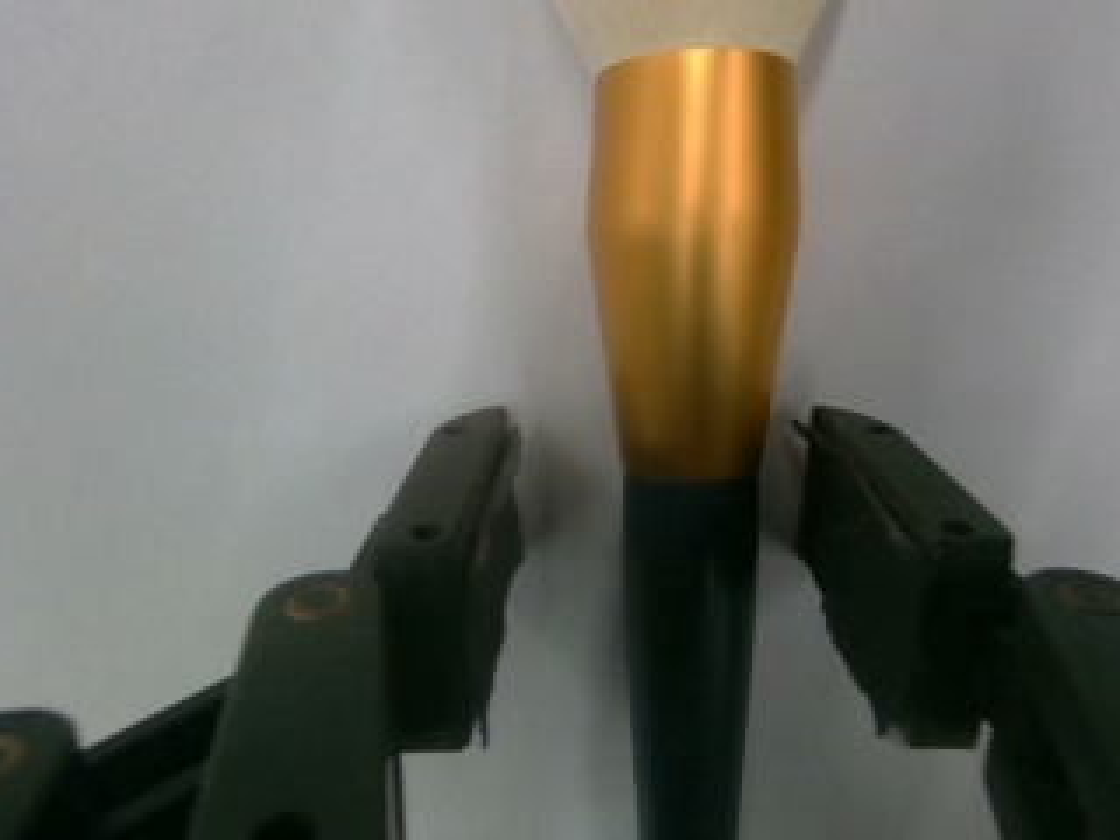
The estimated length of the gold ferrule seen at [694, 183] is 4.4 cm.
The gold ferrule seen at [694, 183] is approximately 2.1 cm in width.
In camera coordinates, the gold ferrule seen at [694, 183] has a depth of 7.7 cm.
